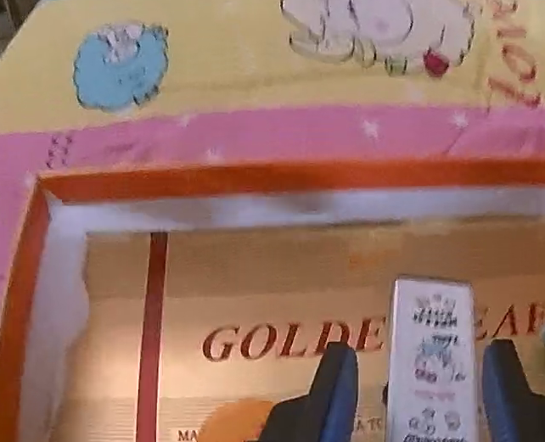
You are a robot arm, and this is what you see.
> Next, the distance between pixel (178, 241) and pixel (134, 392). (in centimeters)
It's about 5.5 cm.
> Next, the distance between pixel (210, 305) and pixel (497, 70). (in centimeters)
It's about 18.3 cm.
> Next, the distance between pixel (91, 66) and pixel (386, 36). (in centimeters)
It's about 15.6 cm.
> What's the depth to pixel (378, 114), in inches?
Around 8.7 in.
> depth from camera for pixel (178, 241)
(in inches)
About 7.1 in from the camera.
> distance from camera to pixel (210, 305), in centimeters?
It's about 16.5 cm away.
